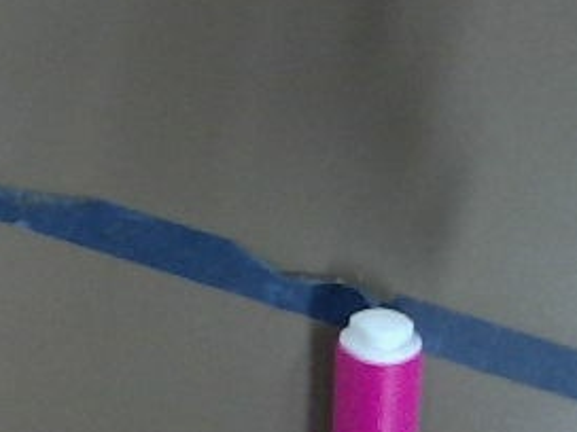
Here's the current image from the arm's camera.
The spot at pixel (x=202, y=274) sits 19.1 cm from the camera.
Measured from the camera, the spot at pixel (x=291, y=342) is 19.5 cm away.
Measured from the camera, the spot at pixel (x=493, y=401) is 19.9 cm away.
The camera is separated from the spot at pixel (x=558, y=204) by 18.8 cm.
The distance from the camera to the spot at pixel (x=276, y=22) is 17.8 cm.
